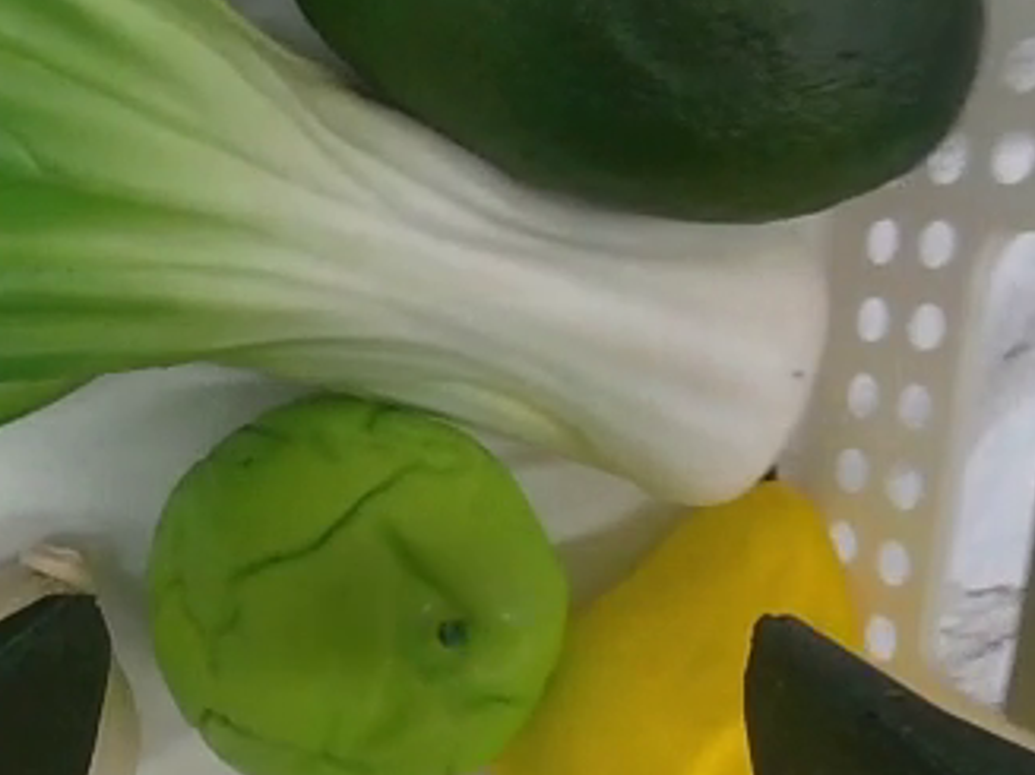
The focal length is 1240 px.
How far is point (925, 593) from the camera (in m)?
0.225
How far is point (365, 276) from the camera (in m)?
0.181
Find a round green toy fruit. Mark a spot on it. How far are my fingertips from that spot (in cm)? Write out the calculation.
Where the fingertips would meet: pixel (414, 646), depth ≈ 14.9 cm
Round green toy fruit: pixel (356, 577), depth ≈ 17.7 cm
Forward = object depth − fingertip depth = 17.7 − 14.9 = 2.8 cm
Right of the fingertips ≈ -1.0 cm
Down from the fingertips ≈ -0.6 cm
Total distance = √(forward² + right² + down²) = √(2.8² + (-1.0)² + (-0.6)²) = 3.0 cm
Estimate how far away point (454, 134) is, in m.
0.179
